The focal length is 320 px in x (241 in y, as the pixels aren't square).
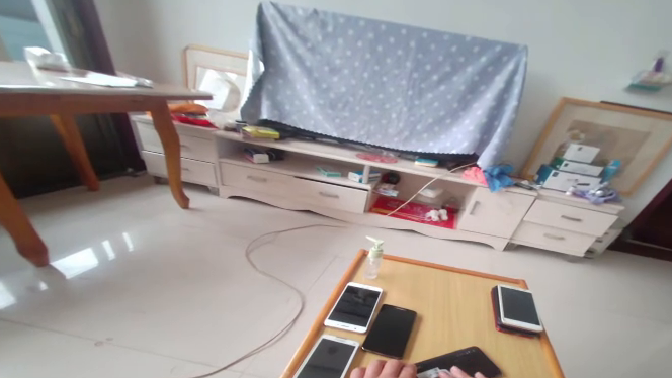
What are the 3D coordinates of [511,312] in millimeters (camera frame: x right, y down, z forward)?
(339, 312, 525)

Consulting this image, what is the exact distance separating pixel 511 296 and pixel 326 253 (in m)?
1.13

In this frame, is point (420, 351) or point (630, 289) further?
point (630, 289)

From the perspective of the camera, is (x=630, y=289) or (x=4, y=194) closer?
(x=4, y=194)

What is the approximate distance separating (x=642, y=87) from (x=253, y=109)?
2.09 metres

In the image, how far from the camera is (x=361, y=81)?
1878 millimetres

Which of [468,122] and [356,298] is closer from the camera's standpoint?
[356,298]

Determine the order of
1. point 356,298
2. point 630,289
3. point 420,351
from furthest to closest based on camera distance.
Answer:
point 630,289, point 356,298, point 420,351

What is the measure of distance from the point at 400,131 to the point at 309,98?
0.53 metres

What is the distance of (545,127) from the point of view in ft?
6.16

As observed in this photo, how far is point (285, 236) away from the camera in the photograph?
179.8cm

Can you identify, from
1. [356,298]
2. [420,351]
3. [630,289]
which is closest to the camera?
[420,351]

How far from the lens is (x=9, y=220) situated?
142.0 cm

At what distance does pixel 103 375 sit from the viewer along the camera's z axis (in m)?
0.90

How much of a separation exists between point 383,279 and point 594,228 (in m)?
1.73

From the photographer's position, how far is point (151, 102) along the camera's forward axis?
5.562ft

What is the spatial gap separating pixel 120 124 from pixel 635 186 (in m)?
3.37

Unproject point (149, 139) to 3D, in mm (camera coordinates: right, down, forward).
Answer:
(-1098, -351, 2369)

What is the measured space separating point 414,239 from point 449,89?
1048 millimetres

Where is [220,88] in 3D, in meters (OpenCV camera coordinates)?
(-1.176, -1.337, 4.227)

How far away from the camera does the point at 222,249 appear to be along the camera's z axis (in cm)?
172.4

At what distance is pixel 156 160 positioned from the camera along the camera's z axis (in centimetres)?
242.6

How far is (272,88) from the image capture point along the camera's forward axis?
6.847 feet
